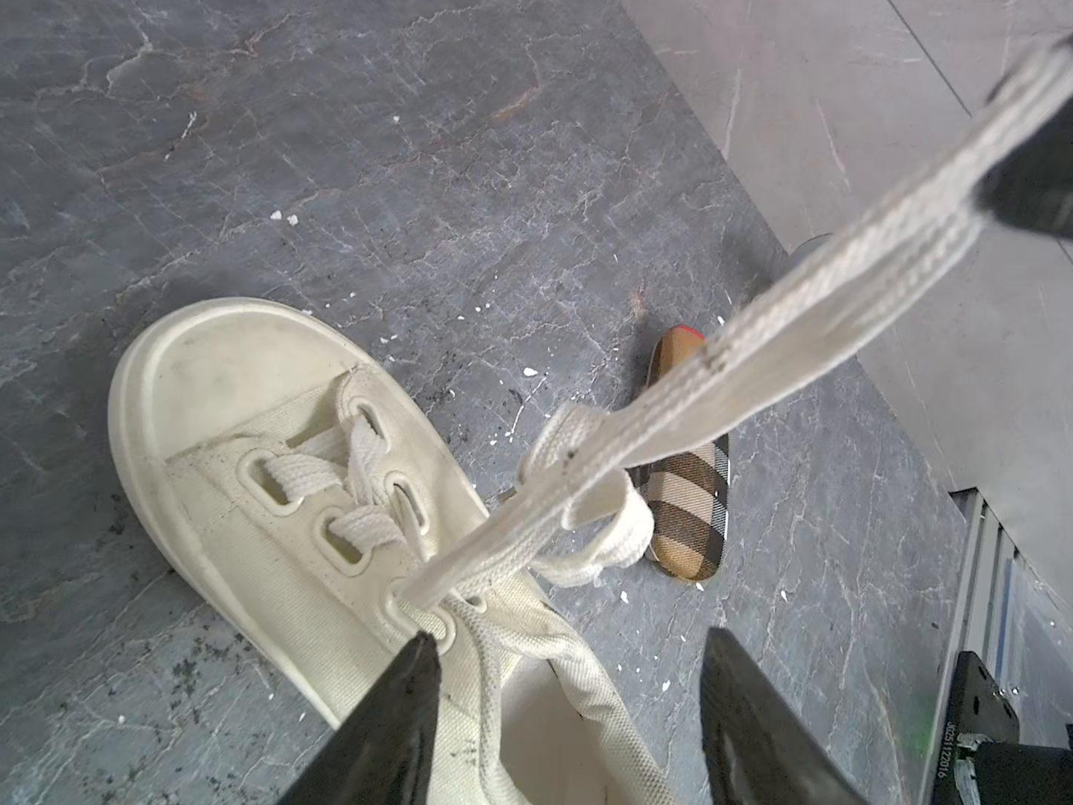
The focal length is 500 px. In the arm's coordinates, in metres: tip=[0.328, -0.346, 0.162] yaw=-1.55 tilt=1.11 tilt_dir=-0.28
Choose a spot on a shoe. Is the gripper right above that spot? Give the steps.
Shoe: at (299, 489)
Where the gripper would land: (386, 694)
Offset right in the image ≈ -0.051 m
Offset up in the image ≈ 0.050 m
Image right, in the arm's axes = (cos(yaw), sin(yaw)) = (cos(-1.55), sin(-1.55)) = (0.021, -1.000)
Image up, in the arm's axes = (-sin(yaw), cos(yaw)) = (1.000, 0.021)
Move = offset right × image right + offset up × image up = -0.051 × (0.021, -1.000) + 0.050 × (1.000, 0.021) = (0.049, 0.052) m
Target = tip + move = (0.328, -0.346) + (0.049, 0.052) = (0.377, -0.294) m
Length of the move = √(0.049² + 0.052²) = 0.071 m
Lined up (within 0.02 m)? 0.071 ≥ 0.02, so no
